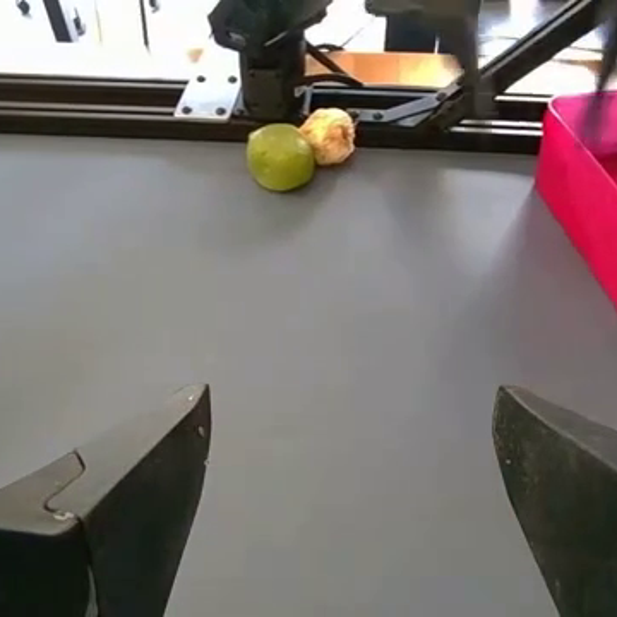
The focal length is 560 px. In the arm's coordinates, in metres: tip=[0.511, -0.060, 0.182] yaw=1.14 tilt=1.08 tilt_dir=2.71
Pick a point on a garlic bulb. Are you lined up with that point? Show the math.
Garlic bulb: at (328, 132)
Spot straight below the gripper: below the image
Gap right in the image ~ 0.007 m
Gap up in the image ~ 0.340 m
Image right, in the arm's axes = (cos(yaw), sin(yaw)) = (cos(1.14), sin(1.14)) = (0.418, 0.909)
Image up, in the arm's axes = (-sin(yaw), cos(yaw)) = (-0.909, 0.418)
Move = gap right * image right + gap up * image up = 0.007 * (0.418, 0.909) + 0.340 * (-0.909, 0.418) = (-0.306, 0.148) m
Target = tip + move = (0.511, -0.060) + (-0.306, 0.148) = (0.205, 0.088) m
Distance to move = sqrt((-0.306)**2 + 0.148**2) = 0.340 m
Lined up (within 0.02 m)? 0.340 >= 0.02, so no
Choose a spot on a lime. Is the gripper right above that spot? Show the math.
Lime: at (278, 158)
Spot straight below the gripper: below the image
Gap right in the image ~ -0.032 m
Gap up in the image ~ 0.314 m
Image right, in the arm's axes = (cos(yaw), sin(yaw)) = (cos(1.14), sin(1.14)) = (0.418, 0.909)
Image up, in the arm's axes = (-sin(yaw), cos(yaw)) = (-0.909, 0.418)
Move = gap right * image right + gap up * image up = -0.032 * (0.418, 0.909) + 0.314 * (-0.909, 0.418) = (-0.299, 0.102) m
Target = tip + move = (0.511, -0.060) + (-0.299, 0.102) = (0.212, 0.042) m
Distance to move = sqrt((-0.299)**2 + 0.102**2) = 0.316 m
Lined up (within 0.02 m)? 0.316 >= 0.02, so no
